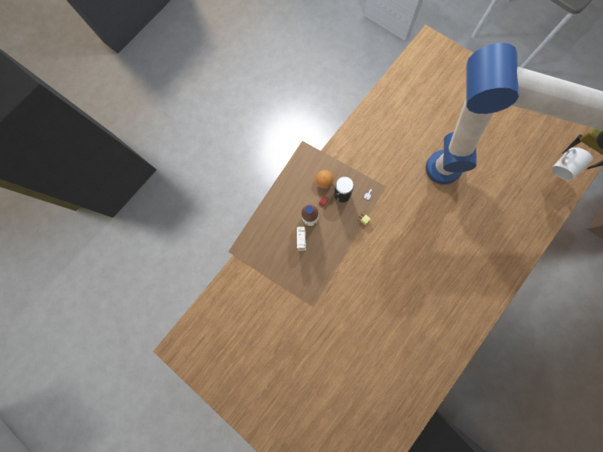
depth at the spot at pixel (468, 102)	73.1 centimetres
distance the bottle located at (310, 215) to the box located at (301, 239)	9.5 centimetres
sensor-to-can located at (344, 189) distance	112.2 centimetres
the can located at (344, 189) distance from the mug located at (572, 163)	77.6 centimetres
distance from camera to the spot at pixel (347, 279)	118.0 centimetres
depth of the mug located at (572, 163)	106.3 centimetres
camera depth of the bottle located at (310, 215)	110.0 centimetres
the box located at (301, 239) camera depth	113.1 centimetres
